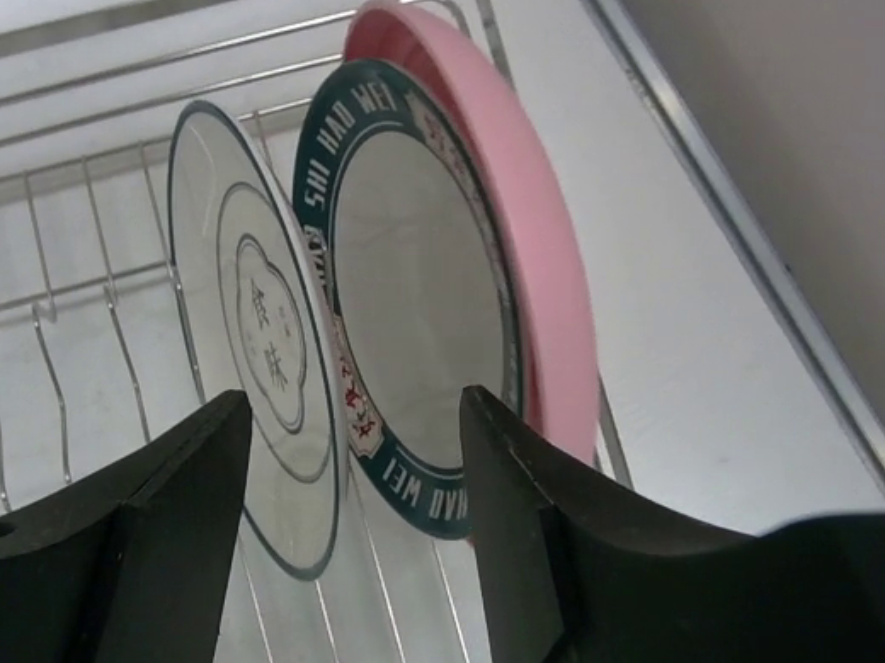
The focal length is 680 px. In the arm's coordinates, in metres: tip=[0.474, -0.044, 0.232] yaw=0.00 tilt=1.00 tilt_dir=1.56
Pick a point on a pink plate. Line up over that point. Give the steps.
Pink plate: pixel (521, 158)
Spot straight below the gripper: (361, 398)
Error right in the picture ≈ 0.040 m
Error up in the picture ≈ 0.057 m
Picture right, in the arm's axes = (cos(yaw), sin(yaw)) = (cos(0.00), sin(0.00)) = (1.000, 0.000)
Picture up, in the arm's axes = (-sin(yaw), cos(yaw)) = (0.000, 1.000)
Move = error right · picture right + error up · picture up = 0.040 · (1.000, 0.000) + 0.057 · (0.000, 1.000) = (0.040, 0.057) m
Goal = tip + move = (0.474, -0.044) + (0.040, 0.057) = (0.514, 0.013) m
Distance to move = √(0.040² + 0.057²) = 0.070 m
Lined up before moving (within 0.02 m)? 0.070 ≥ 0.02, so no
